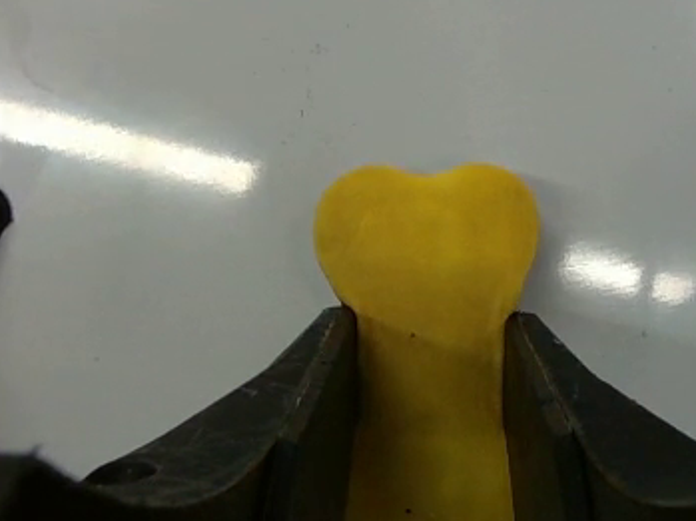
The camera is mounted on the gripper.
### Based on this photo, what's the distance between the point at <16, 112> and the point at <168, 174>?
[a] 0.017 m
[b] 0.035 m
b

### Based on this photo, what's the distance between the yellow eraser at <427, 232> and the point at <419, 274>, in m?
0.007 m

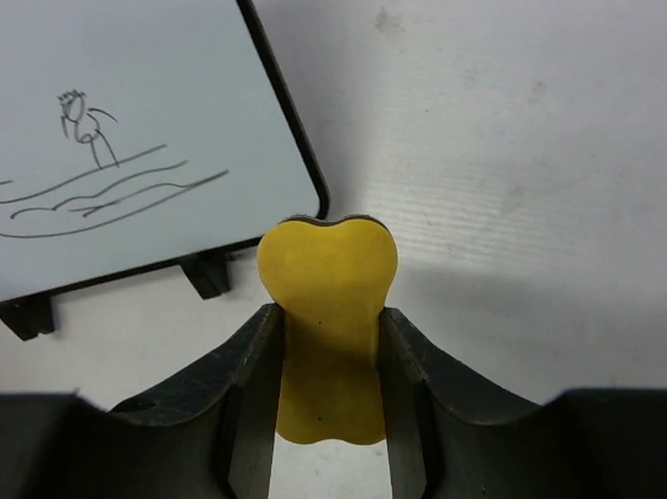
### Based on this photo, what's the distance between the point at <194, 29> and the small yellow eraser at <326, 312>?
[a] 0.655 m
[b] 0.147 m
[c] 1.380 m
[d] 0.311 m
b

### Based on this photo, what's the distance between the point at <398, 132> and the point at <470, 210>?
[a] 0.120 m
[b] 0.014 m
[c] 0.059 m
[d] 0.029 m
c

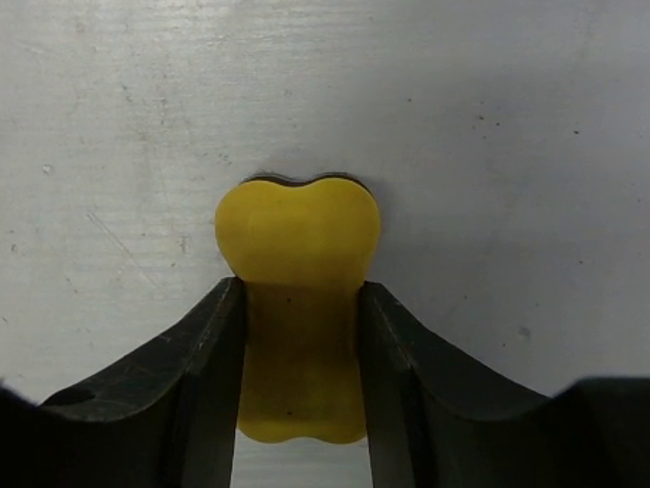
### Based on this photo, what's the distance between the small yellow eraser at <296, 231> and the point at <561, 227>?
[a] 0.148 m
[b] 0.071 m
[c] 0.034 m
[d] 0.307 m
b

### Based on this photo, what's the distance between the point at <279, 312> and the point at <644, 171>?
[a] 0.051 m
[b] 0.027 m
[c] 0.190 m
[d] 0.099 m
d

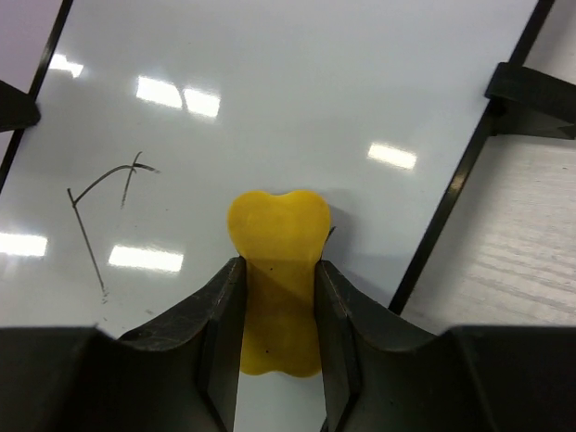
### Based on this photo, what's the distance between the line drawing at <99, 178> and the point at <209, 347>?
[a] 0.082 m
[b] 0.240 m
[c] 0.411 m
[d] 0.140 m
d

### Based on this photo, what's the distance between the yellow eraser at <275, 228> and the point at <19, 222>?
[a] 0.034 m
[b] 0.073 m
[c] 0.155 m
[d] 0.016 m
c

